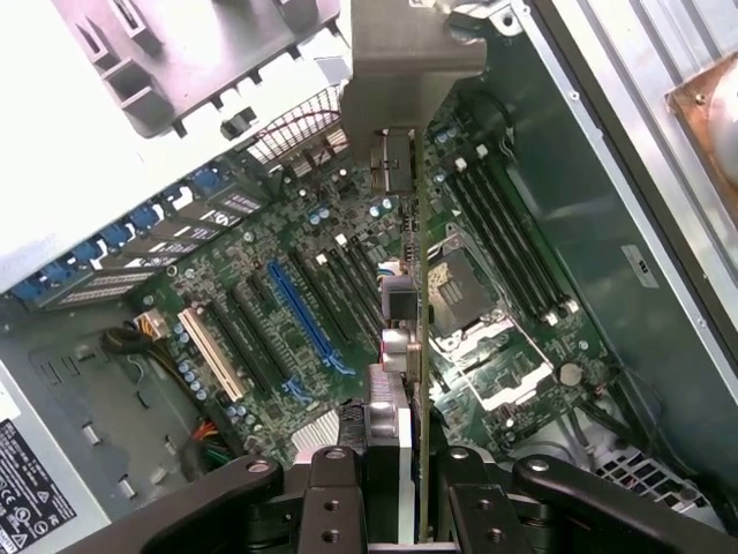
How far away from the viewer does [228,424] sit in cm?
37.9

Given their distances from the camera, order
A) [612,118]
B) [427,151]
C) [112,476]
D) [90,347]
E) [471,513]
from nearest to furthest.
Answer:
1. [471,513]
2. [612,118]
3. [112,476]
4. [90,347]
5. [427,151]

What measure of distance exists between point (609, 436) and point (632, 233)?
0.804 feet

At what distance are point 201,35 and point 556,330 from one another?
15.50 inches

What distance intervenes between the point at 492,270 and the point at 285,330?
7.15 inches

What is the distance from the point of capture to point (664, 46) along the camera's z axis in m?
0.401

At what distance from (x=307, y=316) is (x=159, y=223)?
0.464 feet

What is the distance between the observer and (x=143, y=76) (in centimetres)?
36.0

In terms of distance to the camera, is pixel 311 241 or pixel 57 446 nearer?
pixel 57 446

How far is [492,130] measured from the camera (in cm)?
35.8

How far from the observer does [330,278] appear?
37.9cm

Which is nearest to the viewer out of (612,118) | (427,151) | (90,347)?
(612,118)

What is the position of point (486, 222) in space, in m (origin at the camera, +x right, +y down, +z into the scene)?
(0.099, -0.050, 0.380)

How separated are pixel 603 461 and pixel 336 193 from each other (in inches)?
13.14

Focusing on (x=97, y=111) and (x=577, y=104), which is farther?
(x=97, y=111)

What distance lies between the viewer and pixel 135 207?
9.07 inches

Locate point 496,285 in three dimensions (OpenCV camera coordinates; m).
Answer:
(0.108, 0.003, 0.381)

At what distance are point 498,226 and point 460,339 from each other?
10.0 centimetres

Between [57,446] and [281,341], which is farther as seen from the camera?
[281,341]

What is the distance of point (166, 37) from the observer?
38.3cm

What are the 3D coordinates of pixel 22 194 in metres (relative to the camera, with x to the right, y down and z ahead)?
(-0.301, -0.077, 0.392)

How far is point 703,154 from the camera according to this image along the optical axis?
0.400 metres

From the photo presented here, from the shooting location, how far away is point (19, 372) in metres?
0.244
